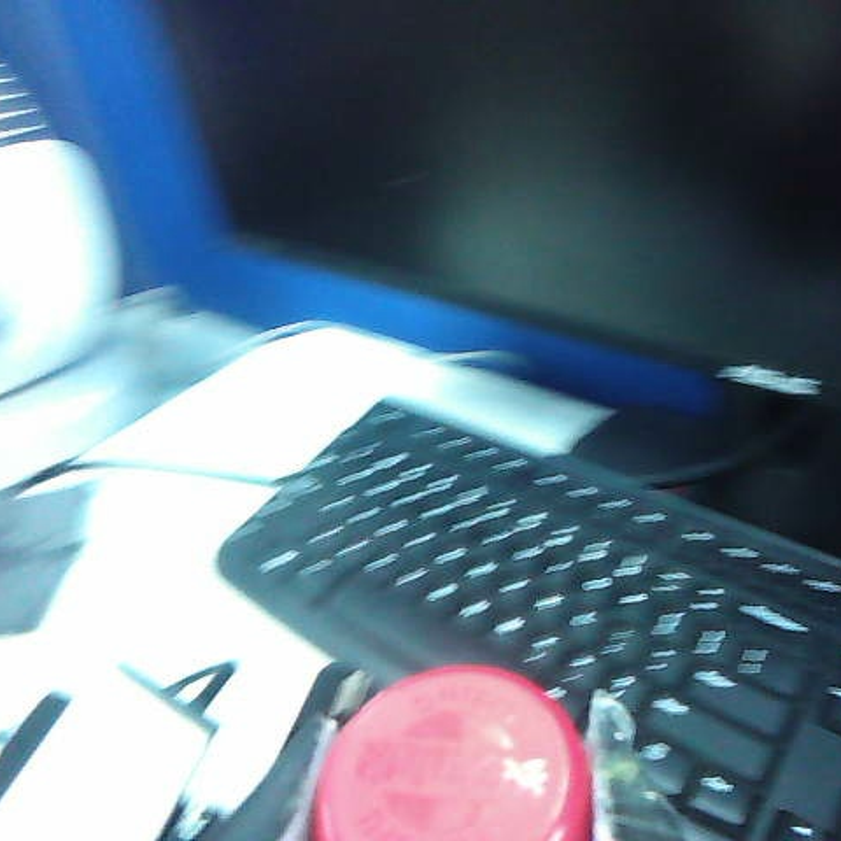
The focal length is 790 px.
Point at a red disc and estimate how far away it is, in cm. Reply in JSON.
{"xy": [452, 757], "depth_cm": 8.8}
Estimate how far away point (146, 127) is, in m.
0.659
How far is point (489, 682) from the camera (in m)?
0.095
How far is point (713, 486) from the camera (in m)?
0.406
